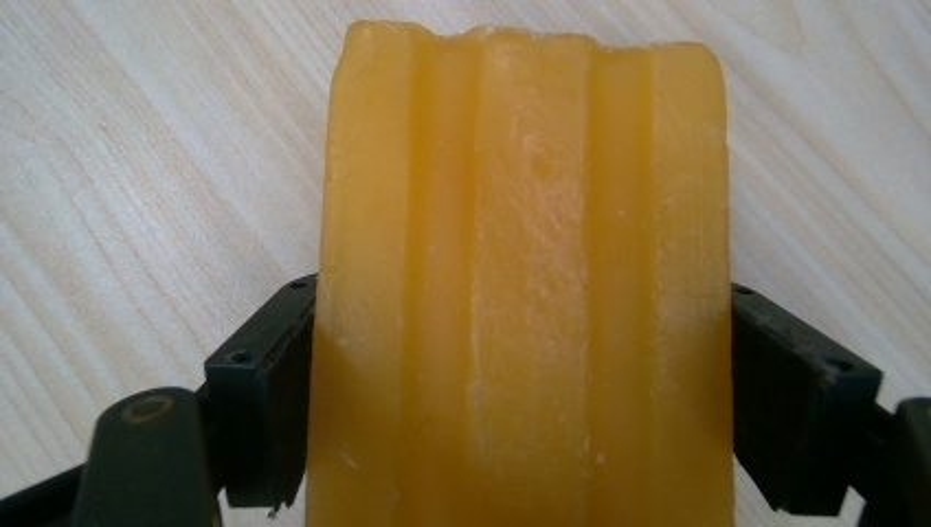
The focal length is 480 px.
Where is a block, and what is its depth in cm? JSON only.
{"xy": [521, 288], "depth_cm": 7.2}
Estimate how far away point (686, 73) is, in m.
0.077
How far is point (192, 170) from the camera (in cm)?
11.0
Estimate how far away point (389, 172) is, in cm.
7.4
